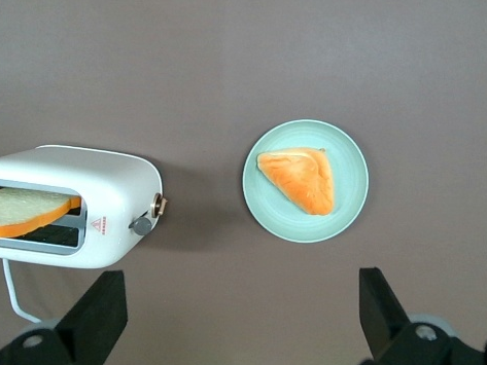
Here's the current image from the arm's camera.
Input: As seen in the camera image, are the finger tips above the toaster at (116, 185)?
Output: no
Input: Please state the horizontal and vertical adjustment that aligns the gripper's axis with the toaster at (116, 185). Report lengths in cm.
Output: left 19.4 centimeters, then down 6.5 centimeters
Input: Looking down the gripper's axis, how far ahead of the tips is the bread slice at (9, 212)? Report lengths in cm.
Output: 30.3 centimeters
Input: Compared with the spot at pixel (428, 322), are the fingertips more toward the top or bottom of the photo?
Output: top
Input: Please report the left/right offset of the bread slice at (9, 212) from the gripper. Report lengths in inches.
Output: left 11.9 inches
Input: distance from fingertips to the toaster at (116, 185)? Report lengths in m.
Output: 0.411 meters
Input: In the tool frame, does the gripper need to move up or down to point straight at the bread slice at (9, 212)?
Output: down
